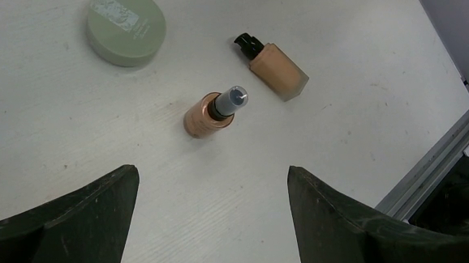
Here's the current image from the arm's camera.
depth of the small BB cream bottle located at <271, 65>
[meters] A rough figure will do.
0.38
The small BB cream bottle located at <271, 65>: how long? [meters] A rough figure will do.
0.10
How wide is the small BB cream bottle located at <271, 65>, for grasping purposes? [meters] A rough figure will do.
0.04
What is the distance between the camera and the grey-green compact located at <125, 20>? [meters] A rough figure will do.
0.31
